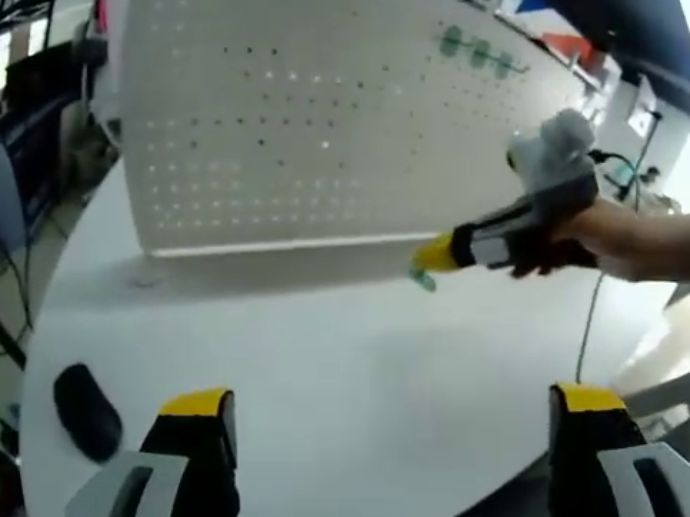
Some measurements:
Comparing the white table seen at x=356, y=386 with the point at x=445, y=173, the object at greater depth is the point at x=445, y=173.
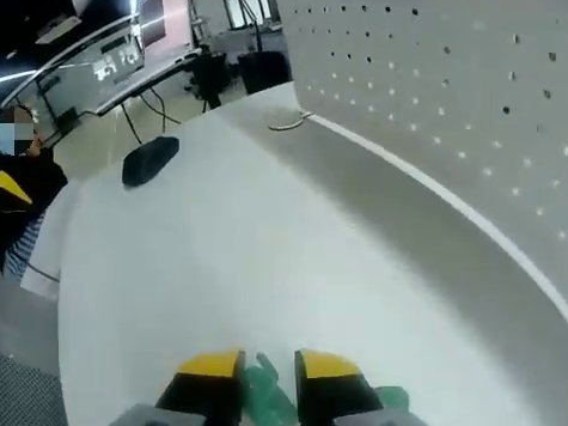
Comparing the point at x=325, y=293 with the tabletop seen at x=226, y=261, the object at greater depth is the tabletop seen at x=226, y=261.
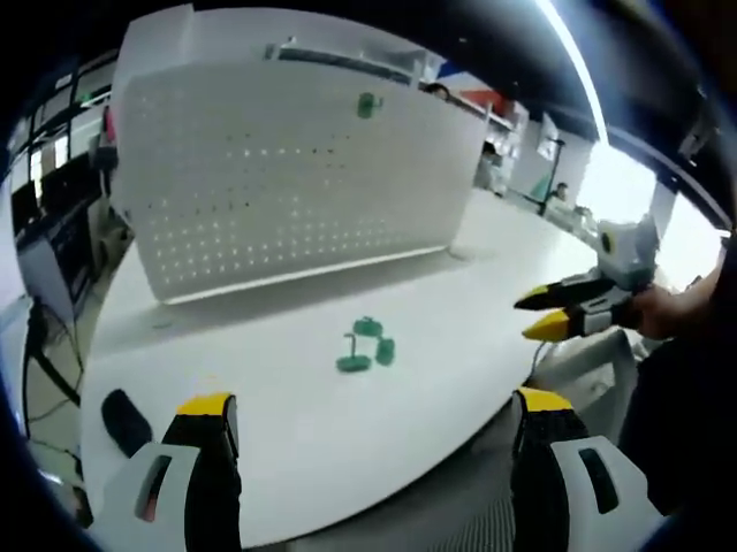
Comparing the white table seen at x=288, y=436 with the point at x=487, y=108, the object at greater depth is the point at x=487, y=108.
